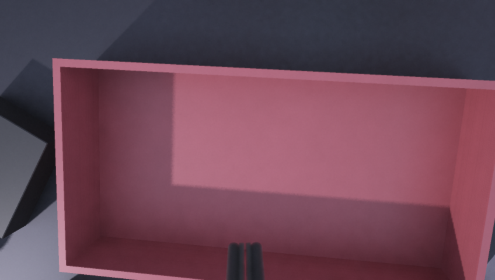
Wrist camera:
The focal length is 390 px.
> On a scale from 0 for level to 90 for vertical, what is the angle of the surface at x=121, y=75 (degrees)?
0°
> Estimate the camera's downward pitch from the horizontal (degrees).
79°
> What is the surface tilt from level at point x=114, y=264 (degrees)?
90°
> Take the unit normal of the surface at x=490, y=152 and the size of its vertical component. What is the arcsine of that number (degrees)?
0°
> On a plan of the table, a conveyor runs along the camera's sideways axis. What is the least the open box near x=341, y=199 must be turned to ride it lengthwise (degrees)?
3°
